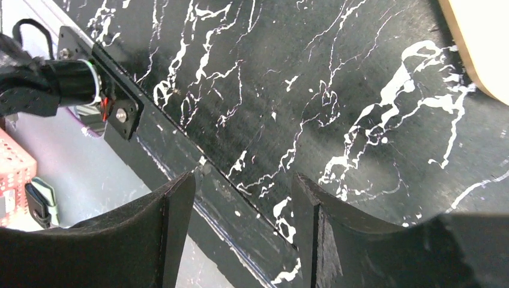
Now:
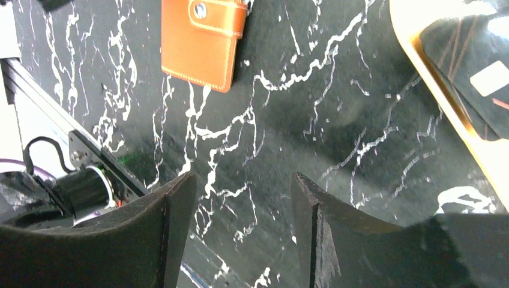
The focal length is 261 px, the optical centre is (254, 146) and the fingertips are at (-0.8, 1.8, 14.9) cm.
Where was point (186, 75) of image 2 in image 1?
out of view
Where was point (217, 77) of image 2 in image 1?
out of view
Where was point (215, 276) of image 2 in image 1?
[192, 171]
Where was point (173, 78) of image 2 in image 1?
out of view
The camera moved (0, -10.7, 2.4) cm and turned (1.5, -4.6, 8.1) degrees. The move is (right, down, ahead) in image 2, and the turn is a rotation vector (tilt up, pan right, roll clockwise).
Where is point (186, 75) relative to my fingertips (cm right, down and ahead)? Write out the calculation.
Same point in image 1: out of view, so can't triangulate
Depth by eye: about 20.6 cm
Right of the camera = (x - centre x) * depth / focal length = (186 - 254) * 20.6 / 261 = -5.4 cm
Down from the camera = (y - centre y) * depth / focal length = (75 - 146) * 20.6 / 261 = -5.6 cm
Offset = (right, down, depth) - fingertips = (-5.4, -5.6, 20.6) - (-0.8, 1.8, 14.9) = (-4.6, -7.4, 5.7) cm
Between the fingers? no
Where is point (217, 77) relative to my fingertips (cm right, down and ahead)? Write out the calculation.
Same point in image 1: out of view, so can't triangulate
Depth by eye: about 19.1 cm
Right of the camera = (x - centre x) * depth / focal length = (217 - 254) * 19.1 / 261 = -2.7 cm
Down from the camera = (y - centre y) * depth / focal length = (77 - 146) * 19.1 / 261 = -5.0 cm
Offset = (right, down, depth) - fingertips = (-2.7, -5.0, 19.1) - (-0.8, 1.8, 14.9) = (-1.9, -6.8, 4.2) cm
Between the fingers? no
